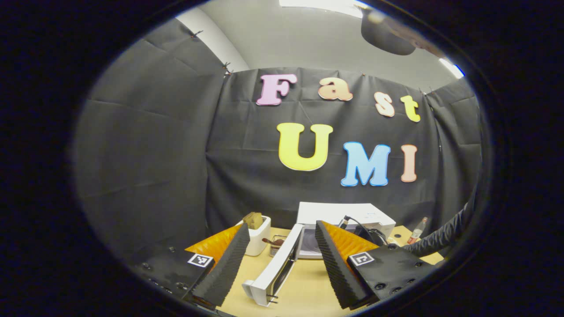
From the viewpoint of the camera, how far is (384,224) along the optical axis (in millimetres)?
411

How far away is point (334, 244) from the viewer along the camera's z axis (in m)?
0.092

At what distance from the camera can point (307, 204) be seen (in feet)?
2.348

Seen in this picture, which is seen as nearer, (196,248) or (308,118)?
(196,248)

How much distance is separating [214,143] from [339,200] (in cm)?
95.2

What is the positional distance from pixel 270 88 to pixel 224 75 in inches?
18.91

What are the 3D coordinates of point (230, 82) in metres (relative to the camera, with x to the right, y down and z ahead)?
(-0.433, -0.757, 0.961)

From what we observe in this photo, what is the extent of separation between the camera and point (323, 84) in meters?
0.909

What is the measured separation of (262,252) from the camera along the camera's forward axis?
1.852 feet

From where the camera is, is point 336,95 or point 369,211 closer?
point 369,211

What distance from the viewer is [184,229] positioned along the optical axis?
627 millimetres

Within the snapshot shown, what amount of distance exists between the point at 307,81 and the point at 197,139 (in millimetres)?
942

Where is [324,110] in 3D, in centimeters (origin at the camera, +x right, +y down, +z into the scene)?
(29.8, -40.2, 88.6)

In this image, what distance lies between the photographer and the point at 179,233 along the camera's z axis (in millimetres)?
579

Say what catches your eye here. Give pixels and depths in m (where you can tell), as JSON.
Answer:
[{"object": "light wooden counter", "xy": [308, 286]}, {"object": "red cap", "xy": [424, 219]}, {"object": "white toaster", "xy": [257, 235], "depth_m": 0.510}, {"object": "white box-shaped microwave oven", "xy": [320, 212], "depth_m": 0.590}]

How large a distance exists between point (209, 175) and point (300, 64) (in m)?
2.612

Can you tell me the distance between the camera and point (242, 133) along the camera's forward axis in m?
0.901

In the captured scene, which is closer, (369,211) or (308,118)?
(369,211)
